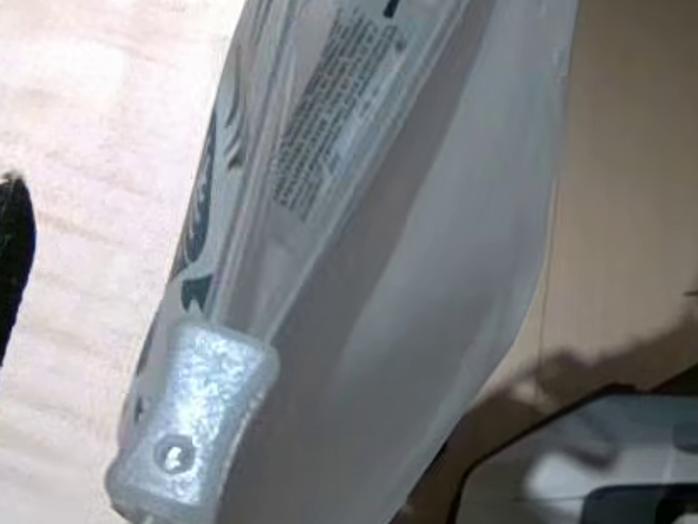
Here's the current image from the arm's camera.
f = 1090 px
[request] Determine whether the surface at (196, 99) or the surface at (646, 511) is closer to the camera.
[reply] the surface at (196, 99)
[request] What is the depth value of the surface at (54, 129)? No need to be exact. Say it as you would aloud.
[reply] three hundred seventeen millimetres
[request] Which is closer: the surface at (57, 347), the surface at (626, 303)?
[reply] the surface at (57, 347)
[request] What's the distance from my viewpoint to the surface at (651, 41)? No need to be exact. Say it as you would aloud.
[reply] one thousand three hundred fifty-five millimetres
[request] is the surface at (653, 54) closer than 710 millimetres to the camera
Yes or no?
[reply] no
